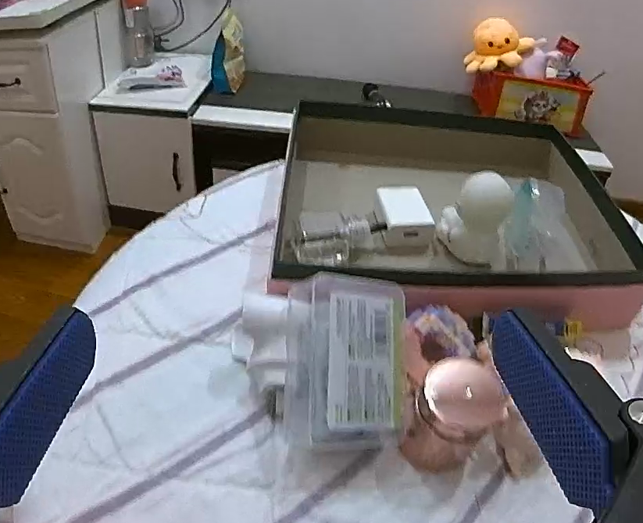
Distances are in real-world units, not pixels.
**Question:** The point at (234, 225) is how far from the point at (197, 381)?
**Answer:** 6.0 inches

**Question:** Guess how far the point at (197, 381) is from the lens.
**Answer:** 11.0 inches

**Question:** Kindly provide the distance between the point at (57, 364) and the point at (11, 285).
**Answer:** 54.7 inches

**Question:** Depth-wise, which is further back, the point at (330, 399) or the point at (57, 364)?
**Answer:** the point at (330, 399)

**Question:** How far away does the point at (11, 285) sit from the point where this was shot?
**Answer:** 47.0 inches

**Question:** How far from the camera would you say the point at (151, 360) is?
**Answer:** 11.2 inches

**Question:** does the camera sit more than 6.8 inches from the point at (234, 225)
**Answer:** yes

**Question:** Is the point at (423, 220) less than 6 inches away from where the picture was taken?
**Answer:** no

